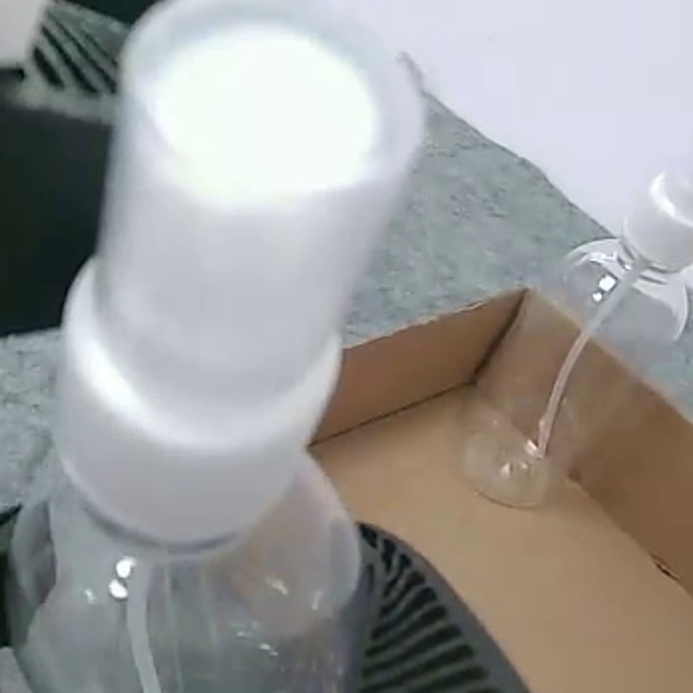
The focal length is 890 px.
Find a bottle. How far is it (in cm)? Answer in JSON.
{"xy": [612, 307], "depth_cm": 27.1}
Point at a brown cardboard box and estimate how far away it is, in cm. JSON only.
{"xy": [658, 602], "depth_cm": 29.8}
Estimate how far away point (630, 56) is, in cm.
47.0
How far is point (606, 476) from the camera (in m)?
0.322
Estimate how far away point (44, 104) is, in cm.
7.2
